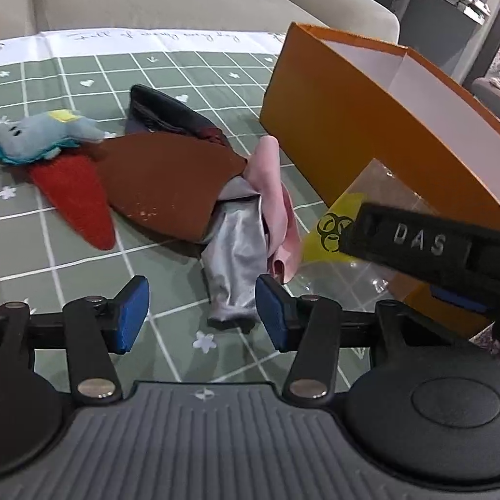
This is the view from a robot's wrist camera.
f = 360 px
Input: How wide must the gripper open to fit around the grey satin cloth at pixel (235, 253)? No need to be exact. Answer in a sentence.
Output: My estimate is 4 cm.
Input: How far is the grey satin cloth at pixel (235, 253) from me, looking through this camera? No need to be exact. Answer in a sentence.
Output: It's roughly 21 cm from the lens.
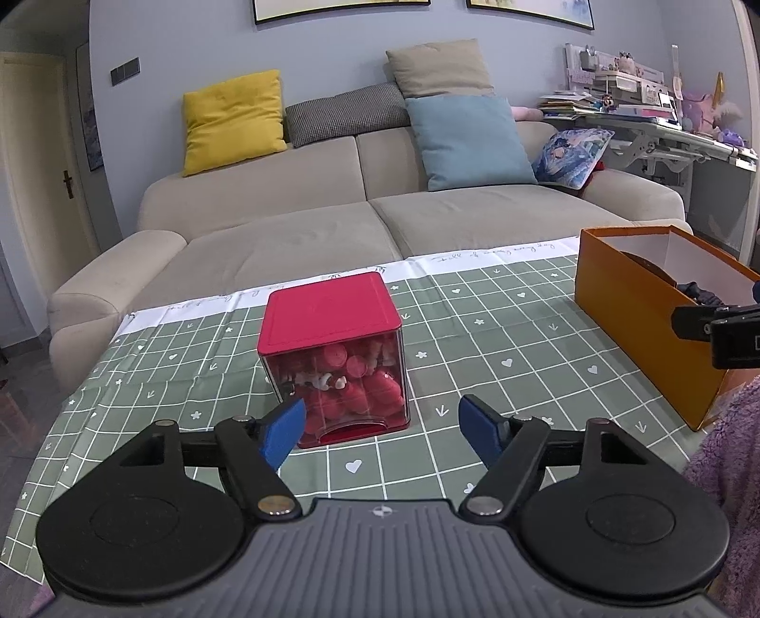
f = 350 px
Input: How wide must the gripper open to fit around the red cube container at pixel (331, 346)? No need to be exact. Answer in a sentence.
Output: My estimate is 11 cm.
Input: How far is the orange box at pixel (623, 297) from me, looking through this camera? No need to be exact. Answer in a sentence.
Output: It's roughly 36 cm from the lens.
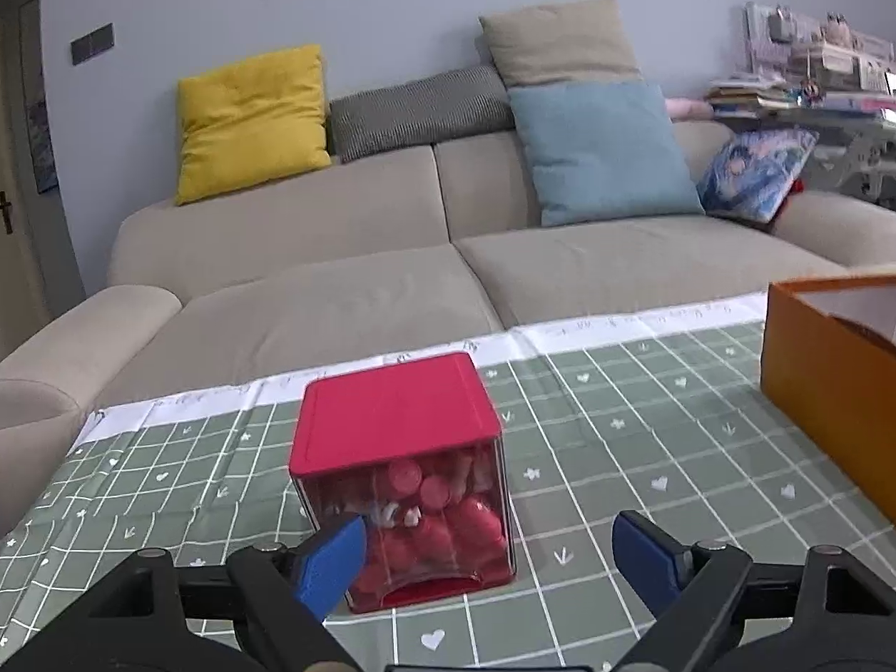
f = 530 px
Input: How far is the red cube container at pixel (400, 444) from me, looking through this camera? No need to be exact. Answer in a sentence.
Output: It's roughly 28 cm from the lens.
